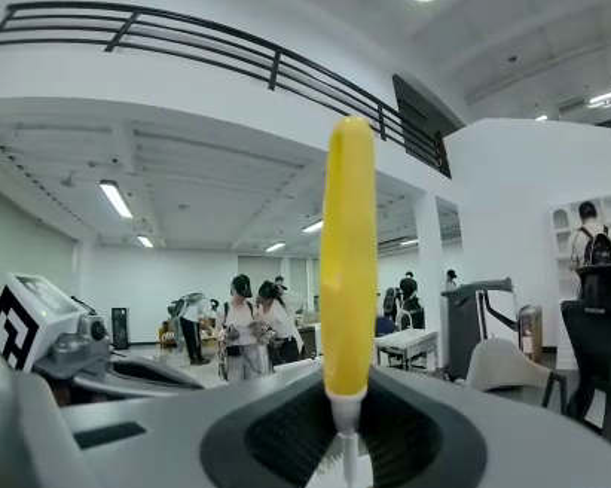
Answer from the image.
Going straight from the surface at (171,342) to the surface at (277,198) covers 4.76 metres.
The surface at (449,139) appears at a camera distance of 3.26 metres.
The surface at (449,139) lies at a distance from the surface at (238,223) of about 4.42 metres.
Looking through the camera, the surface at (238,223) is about 4.78 metres away.
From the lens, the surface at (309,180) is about 2.66 metres away.
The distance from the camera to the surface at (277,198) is 3.43 metres.
